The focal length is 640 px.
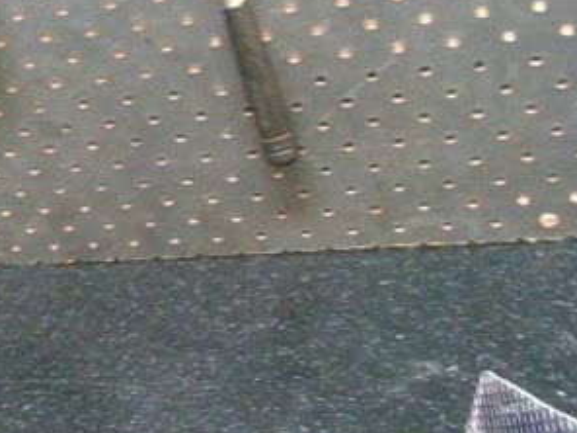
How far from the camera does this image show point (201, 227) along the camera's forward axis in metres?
0.377

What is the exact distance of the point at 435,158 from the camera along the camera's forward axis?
355 mm

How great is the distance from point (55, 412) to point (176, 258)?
4.88 inches

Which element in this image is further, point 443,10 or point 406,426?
point 443,10

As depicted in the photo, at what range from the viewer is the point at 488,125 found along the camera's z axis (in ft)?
1.135

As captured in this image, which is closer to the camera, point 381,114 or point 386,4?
point 386,4

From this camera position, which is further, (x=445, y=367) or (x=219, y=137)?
(x=219, y=137)

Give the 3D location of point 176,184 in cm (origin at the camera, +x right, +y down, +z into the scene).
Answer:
(-6.5, -1.9, 36.3)

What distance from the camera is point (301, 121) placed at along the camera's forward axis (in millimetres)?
344

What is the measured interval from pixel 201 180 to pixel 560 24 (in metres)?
0.193

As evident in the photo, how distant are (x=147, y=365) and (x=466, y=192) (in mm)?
193

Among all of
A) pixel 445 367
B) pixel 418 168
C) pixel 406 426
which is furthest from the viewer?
pixel 418 168

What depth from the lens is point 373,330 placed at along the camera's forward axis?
330 millimetres

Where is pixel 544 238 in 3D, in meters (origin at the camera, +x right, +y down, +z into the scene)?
(0.137, 0.012, 0.380)

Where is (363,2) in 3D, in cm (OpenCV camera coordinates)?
(3.5, -10.3, 31.3)

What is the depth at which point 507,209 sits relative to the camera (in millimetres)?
370

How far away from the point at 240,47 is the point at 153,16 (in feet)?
0.156

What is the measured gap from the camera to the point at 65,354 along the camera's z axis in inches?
12.74

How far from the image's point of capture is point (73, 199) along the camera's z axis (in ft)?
1.210

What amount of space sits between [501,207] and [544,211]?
0.022 meters

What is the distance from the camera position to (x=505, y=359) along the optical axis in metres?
0.311

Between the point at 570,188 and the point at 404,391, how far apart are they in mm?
148

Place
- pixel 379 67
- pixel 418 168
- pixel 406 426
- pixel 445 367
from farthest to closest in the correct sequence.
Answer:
pixel 418 168, pixel 379 67, pixel 445 367, pixel 406 426
